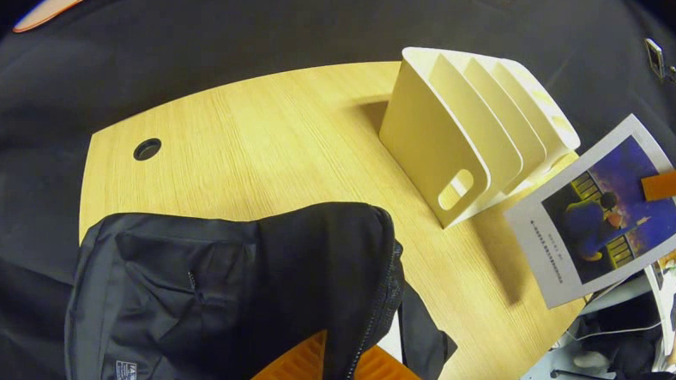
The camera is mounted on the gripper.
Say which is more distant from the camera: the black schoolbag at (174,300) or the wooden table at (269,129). The wooden table is further.
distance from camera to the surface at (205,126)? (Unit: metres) Around 0.446 m.
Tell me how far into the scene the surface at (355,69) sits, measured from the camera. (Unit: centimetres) It's roughly 59.4 cm from the lens.
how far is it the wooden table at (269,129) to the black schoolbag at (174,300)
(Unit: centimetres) I'd say 33.5 cm.
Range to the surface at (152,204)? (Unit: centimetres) About 34.8 cm.
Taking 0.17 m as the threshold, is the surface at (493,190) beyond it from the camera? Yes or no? yes
